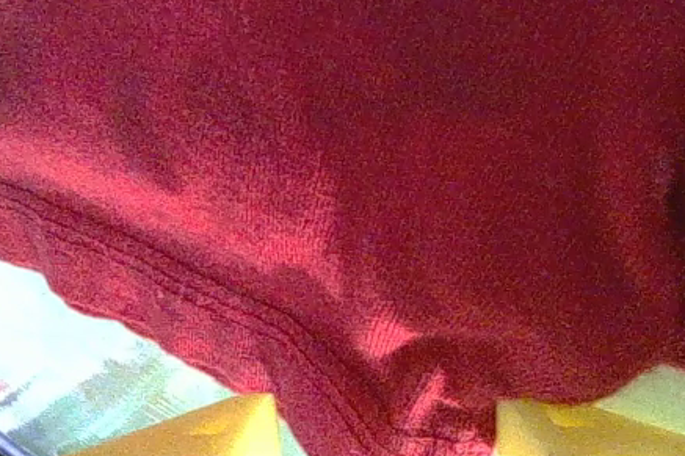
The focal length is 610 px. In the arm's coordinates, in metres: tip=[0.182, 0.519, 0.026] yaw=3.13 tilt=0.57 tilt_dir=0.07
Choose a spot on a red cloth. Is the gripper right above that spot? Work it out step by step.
Red cloth: pixel (422, 115)
Going straight down, the gripper lands at: (399, 407)
Gap right in the image: about 0.002 m
Gap up in the image: about 0.048 m
Image right, in the arm's axes = (cos(yaw), sin(yaw)) = (cos(3.13), sin(3.13)) = (-1.000, 0.012)
Image up, in the arm's axes = (-sin(yaw), cos(yaw)) = (-0.012, -1.000)
Move = gap right * image right + gap up * image up = 0.002 * (-1.000, 0.012) + 0.048 * (-0.012, -1.000) = (-0.003, -0.048) m
New position = tip + move = (0.182, 0.519) + (-0.003, -0.048) = (0.179, 0.471) m
Length of the move = sqrt((-0.003)^2 + (-0.048)^2) = 0.048 m
Lined up (within 0.02 m)? 0.048 >= 0.02, so no
